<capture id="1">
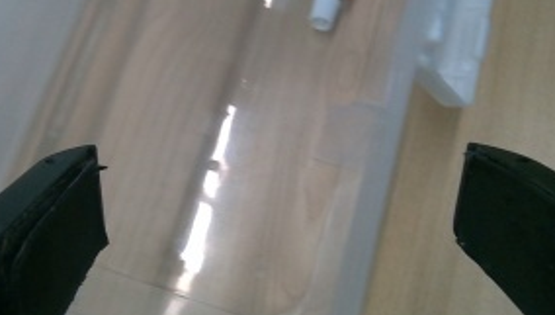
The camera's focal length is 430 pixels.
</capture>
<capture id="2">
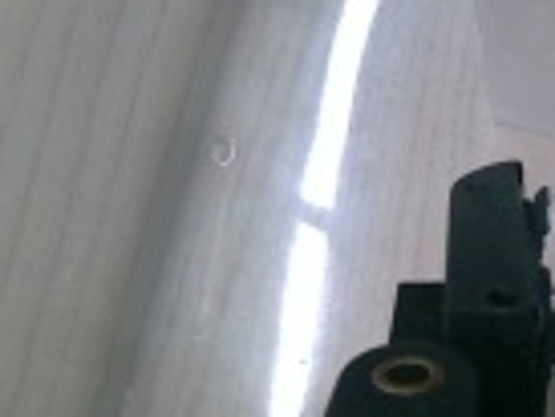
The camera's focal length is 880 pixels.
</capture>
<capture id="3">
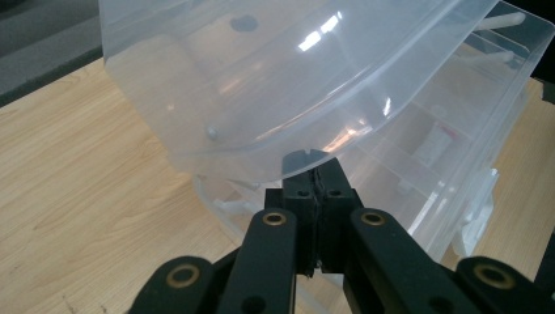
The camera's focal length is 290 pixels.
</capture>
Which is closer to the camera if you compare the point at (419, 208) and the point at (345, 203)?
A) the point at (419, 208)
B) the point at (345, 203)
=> B)
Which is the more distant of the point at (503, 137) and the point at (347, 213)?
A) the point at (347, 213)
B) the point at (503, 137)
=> B)
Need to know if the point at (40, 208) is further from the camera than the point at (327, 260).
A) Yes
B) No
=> A)
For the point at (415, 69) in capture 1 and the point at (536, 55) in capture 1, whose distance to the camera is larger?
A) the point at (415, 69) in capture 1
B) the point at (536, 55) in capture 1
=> B)
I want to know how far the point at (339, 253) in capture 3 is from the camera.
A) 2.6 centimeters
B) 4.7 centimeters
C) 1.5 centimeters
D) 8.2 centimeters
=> D)
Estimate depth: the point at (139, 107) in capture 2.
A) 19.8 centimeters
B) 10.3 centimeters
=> A)
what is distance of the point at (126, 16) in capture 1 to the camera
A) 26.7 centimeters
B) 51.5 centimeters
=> A)
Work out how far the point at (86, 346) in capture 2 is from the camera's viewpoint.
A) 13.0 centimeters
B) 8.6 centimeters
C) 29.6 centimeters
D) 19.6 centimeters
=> D)
